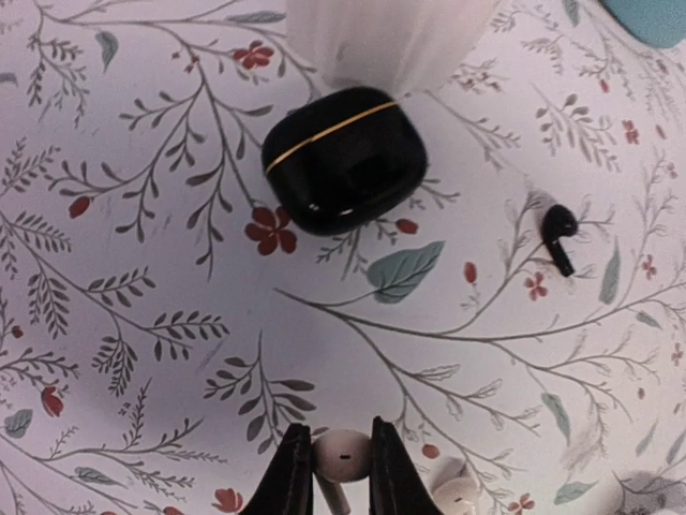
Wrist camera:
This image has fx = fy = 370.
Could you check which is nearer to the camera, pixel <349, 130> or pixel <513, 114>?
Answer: pixel <349, 130>
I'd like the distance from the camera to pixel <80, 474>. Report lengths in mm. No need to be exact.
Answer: 105
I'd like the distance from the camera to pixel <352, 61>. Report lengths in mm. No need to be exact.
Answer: 116
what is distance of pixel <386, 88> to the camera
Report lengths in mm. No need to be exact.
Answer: 128
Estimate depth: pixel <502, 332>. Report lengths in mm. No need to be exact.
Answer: 134
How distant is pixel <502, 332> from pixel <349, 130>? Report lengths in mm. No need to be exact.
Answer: 96
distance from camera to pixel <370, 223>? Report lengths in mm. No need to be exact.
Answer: 133
